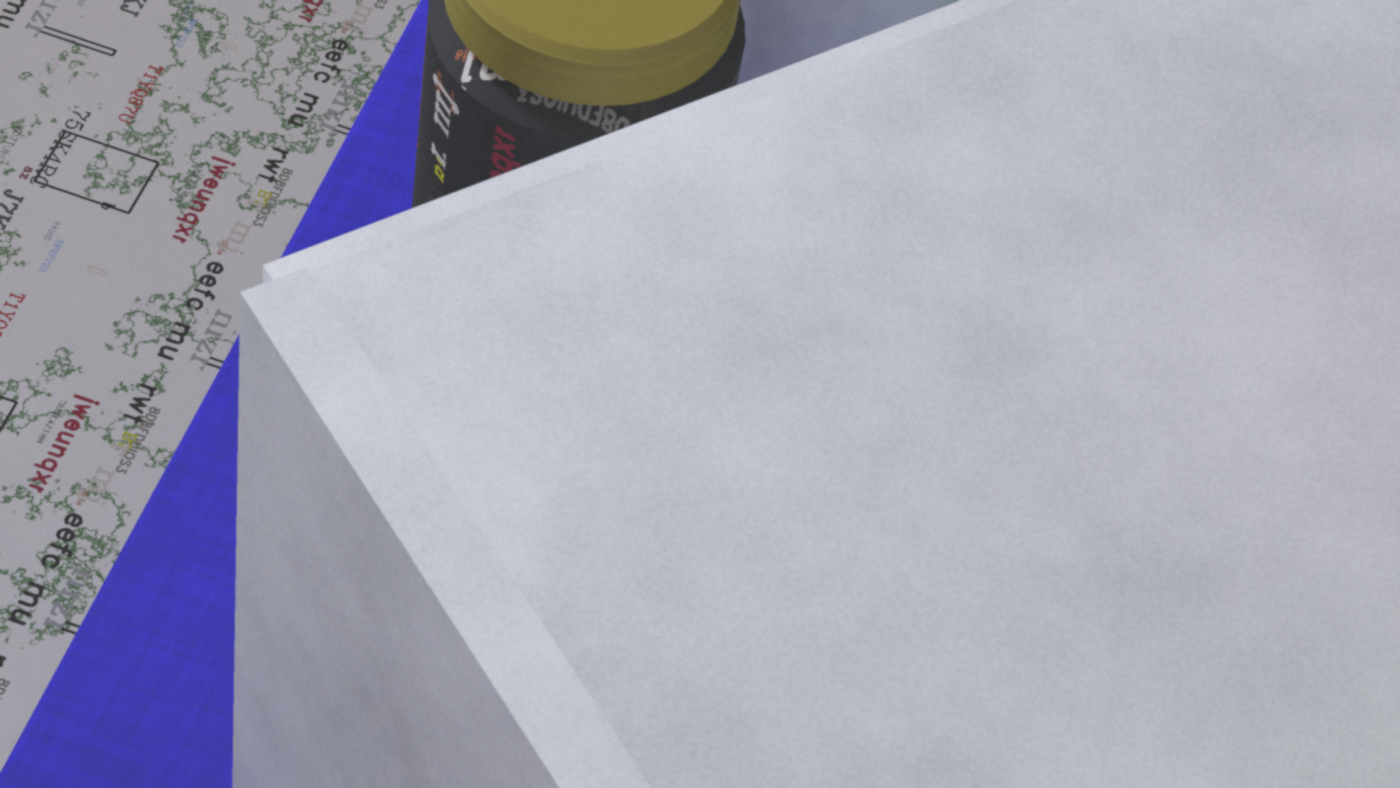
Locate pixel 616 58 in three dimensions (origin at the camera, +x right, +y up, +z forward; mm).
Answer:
(-15, 61, 577)

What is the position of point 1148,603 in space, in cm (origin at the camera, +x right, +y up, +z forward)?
(6.6, -3.1, 46.7)

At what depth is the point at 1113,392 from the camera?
1.606 feet

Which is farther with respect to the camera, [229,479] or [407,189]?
[407,189]

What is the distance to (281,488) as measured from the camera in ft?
1.636

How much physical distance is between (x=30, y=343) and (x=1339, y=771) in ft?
4.357

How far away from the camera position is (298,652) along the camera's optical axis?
0.525 metres

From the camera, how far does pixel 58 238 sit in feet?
5.727

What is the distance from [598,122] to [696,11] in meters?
0.027

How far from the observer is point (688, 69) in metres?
0.587

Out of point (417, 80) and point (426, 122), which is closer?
point (426, 122)

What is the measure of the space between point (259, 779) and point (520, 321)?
13.5 cm

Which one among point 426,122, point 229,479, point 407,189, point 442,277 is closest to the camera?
point 442,277

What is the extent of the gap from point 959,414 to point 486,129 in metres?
0.147

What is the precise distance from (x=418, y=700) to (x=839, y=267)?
0.094 m

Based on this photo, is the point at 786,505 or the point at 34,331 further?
the point at 34,331

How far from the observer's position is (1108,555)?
0.471 m

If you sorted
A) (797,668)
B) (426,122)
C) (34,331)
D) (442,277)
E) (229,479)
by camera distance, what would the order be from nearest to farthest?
(797,668)
(442,277)
(426,122)
(229,479)
(34,331)

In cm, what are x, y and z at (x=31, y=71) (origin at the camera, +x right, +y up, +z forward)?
(-38.0, 18.3, 181.5)

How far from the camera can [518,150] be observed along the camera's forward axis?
595mm

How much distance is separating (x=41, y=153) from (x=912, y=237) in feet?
4.405

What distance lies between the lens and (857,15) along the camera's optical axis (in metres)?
0.688

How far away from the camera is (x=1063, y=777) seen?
1.467ft
